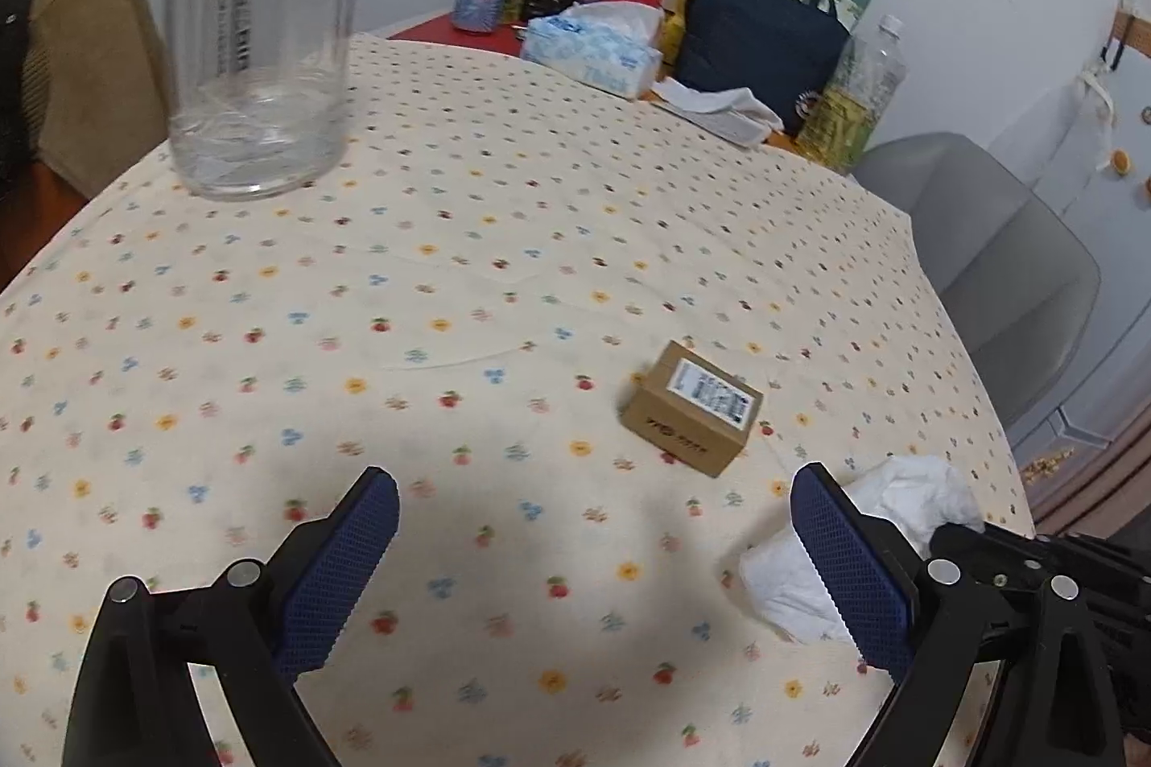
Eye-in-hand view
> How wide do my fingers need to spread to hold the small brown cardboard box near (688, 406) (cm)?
4.6
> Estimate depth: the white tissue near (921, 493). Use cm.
15.8
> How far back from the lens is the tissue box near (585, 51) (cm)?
45.4
